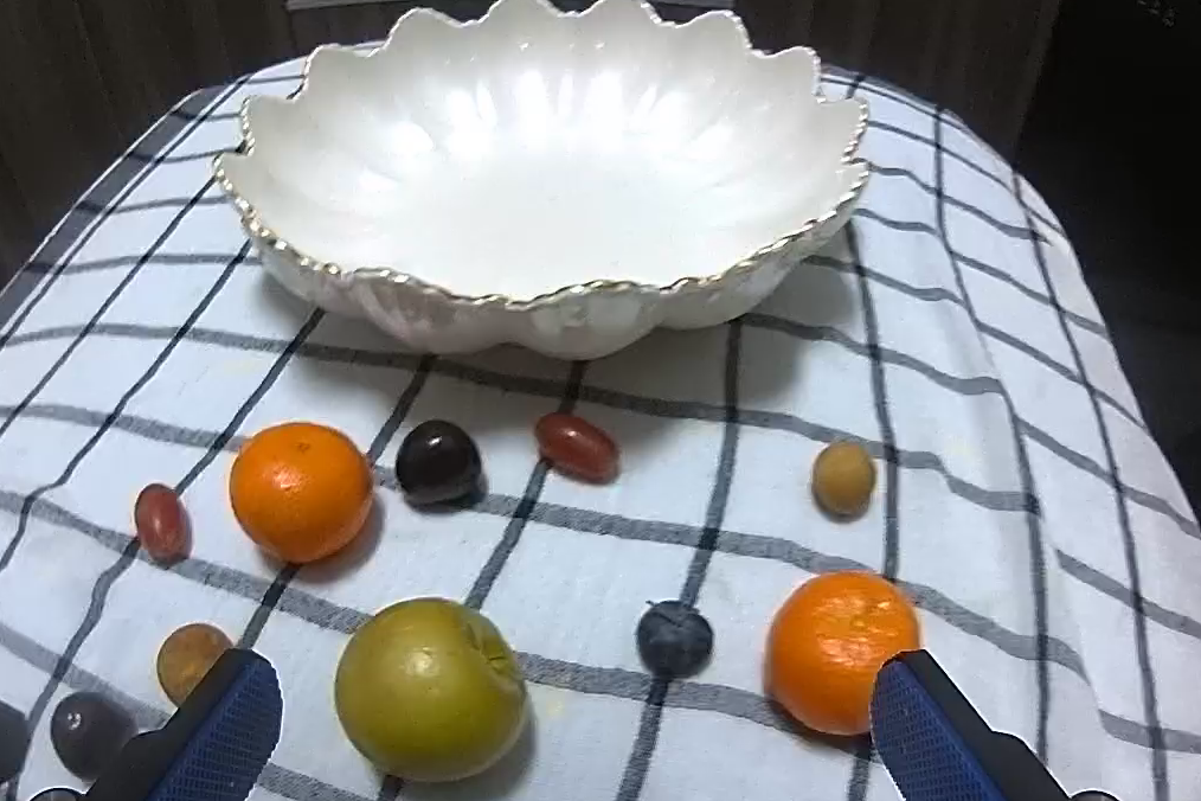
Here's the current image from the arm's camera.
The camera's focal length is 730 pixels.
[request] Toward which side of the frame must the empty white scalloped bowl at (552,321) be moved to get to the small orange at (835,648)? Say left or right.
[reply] right
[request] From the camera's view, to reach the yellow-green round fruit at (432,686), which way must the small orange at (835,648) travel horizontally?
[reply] left
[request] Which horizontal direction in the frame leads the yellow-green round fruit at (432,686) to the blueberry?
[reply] right
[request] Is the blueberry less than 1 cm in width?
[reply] no
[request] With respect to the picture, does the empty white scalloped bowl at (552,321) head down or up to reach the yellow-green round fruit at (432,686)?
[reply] down
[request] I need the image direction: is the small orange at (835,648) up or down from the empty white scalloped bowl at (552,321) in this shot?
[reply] down
